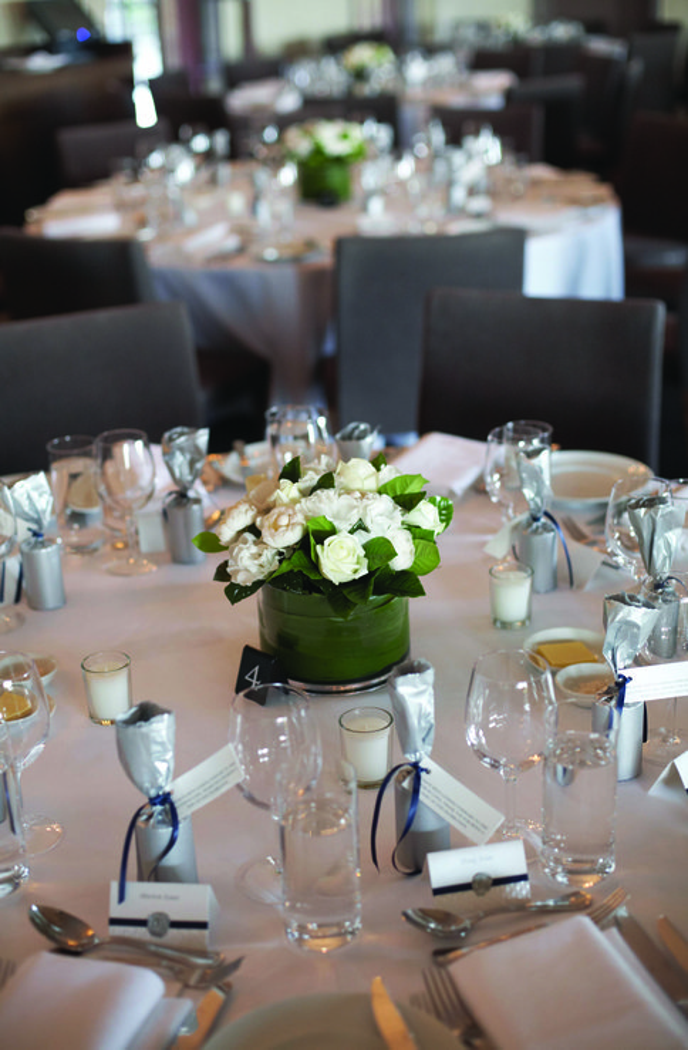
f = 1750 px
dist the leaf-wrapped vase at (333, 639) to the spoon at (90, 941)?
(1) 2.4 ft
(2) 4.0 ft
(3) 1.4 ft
3
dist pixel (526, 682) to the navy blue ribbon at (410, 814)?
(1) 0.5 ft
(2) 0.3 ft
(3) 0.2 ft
1
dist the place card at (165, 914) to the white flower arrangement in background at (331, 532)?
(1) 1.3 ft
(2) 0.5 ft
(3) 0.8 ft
1
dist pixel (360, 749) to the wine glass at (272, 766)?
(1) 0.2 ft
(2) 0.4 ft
2
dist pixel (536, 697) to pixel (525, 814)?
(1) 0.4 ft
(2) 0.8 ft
1
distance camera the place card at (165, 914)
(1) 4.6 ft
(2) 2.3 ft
1
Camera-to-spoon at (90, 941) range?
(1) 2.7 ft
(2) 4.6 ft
2
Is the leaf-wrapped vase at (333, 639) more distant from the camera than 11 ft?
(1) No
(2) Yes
1
